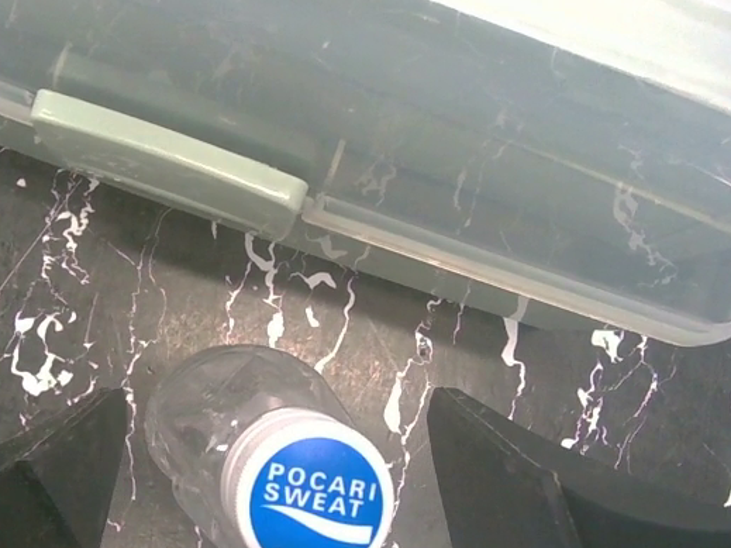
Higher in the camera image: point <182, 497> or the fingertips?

the fingertips

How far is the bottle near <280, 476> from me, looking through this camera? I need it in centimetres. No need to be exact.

11

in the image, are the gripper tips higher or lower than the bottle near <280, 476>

higher

